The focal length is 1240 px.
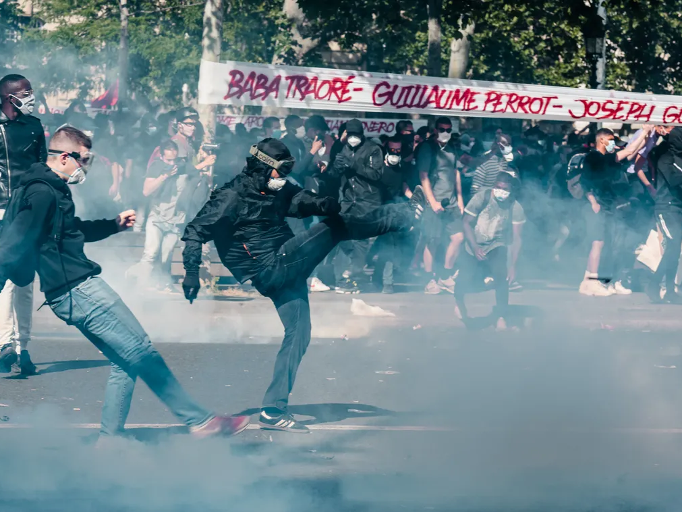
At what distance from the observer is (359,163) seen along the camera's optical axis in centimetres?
1164

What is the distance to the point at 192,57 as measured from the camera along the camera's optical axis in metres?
36.7

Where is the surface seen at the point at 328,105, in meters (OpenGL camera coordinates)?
(-0.11, 1.41, -11.59)

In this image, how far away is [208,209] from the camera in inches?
261

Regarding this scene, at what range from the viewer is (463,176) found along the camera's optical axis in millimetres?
13402

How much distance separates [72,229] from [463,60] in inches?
722

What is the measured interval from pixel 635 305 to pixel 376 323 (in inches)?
107

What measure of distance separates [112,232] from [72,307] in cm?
57

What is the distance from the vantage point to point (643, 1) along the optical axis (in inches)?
923

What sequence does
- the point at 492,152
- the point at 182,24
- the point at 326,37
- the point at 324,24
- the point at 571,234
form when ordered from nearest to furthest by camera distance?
the point at 492,152 < the point at 571,234 < the point at 324,24 < the point at 326,37 < the point at 182,24

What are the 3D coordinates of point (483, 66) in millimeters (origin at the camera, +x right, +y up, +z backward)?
(3597, 4782, -31265)

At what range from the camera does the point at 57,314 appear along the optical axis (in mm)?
5884

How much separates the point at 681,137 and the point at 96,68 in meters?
36.4

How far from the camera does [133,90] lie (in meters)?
43.7

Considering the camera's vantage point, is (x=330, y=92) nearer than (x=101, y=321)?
No

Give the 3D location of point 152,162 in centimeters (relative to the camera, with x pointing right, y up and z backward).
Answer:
(-183, 91, -1201)

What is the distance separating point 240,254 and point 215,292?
517cm

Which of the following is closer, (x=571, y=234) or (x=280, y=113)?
(x=571, y=234)

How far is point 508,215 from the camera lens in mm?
10379

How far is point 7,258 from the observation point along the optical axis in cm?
573

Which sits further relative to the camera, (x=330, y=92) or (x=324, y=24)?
(x=324, y=24)

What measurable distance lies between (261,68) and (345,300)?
228 cm

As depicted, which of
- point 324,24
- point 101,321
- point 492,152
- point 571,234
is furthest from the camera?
point 324,24
